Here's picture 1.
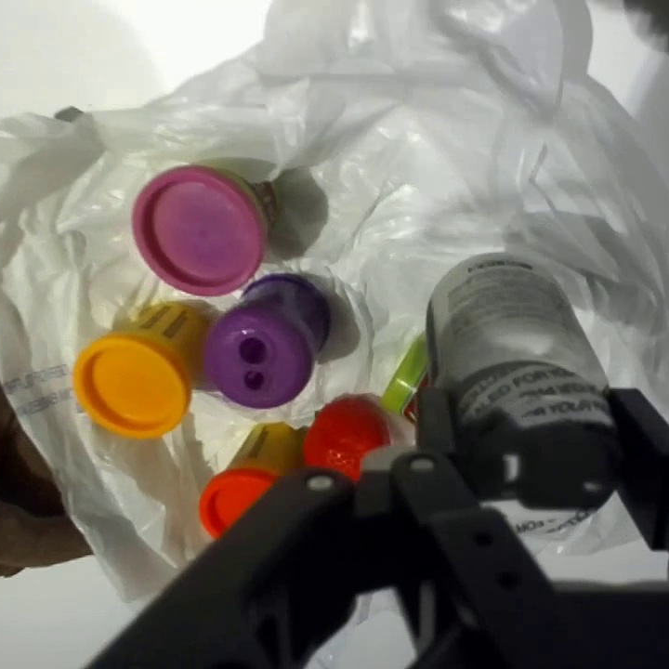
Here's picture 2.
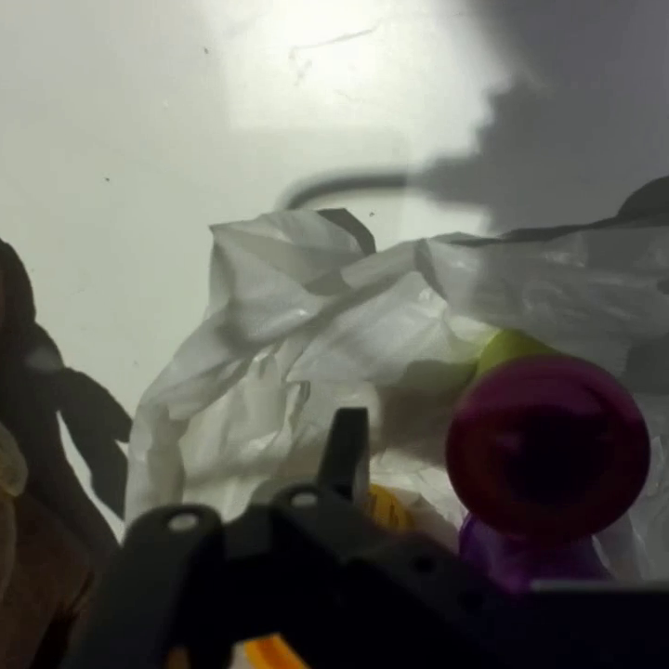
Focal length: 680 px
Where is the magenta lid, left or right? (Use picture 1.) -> Left
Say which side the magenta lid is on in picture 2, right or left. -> Right
